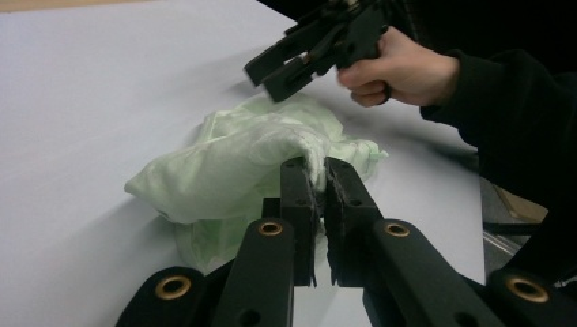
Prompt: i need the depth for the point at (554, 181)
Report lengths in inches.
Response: 12.6 in

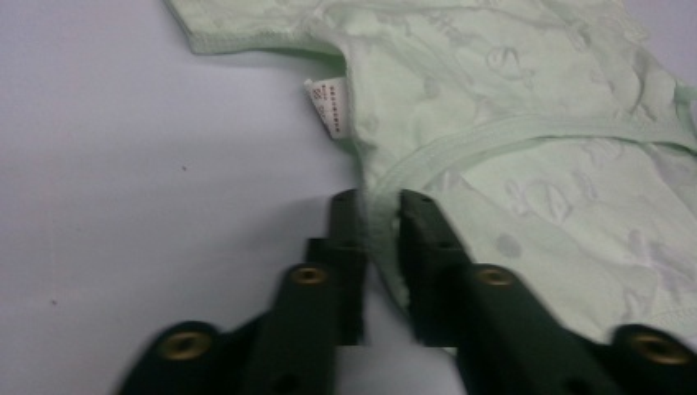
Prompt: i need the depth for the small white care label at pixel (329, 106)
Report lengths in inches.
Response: 4.5 in

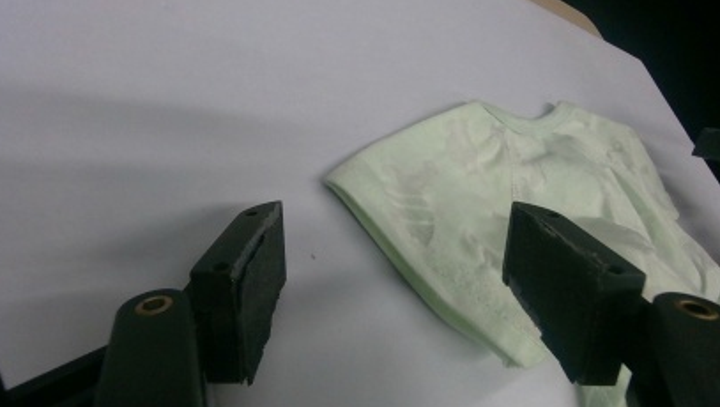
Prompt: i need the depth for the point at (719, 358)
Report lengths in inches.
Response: 2.0 in

